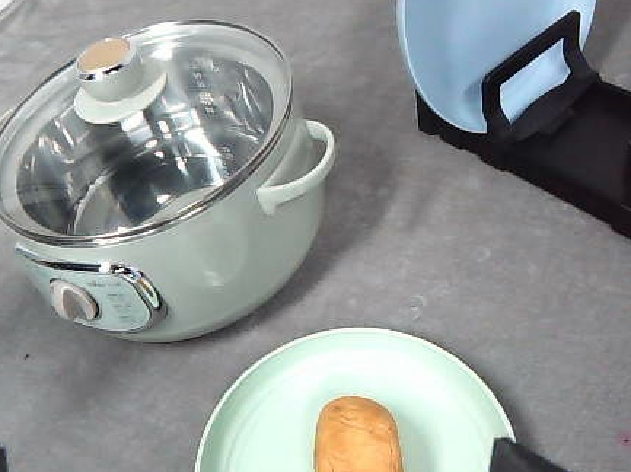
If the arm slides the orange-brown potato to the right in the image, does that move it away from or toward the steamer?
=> Away from
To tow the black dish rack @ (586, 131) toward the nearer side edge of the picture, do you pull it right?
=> Yes
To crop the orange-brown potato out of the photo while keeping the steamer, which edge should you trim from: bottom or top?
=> Bottom
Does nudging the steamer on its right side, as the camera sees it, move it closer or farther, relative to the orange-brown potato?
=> Farther
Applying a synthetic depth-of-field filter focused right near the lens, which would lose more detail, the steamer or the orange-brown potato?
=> The steamer
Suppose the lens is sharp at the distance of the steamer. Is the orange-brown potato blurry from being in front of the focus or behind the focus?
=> In front of the focus
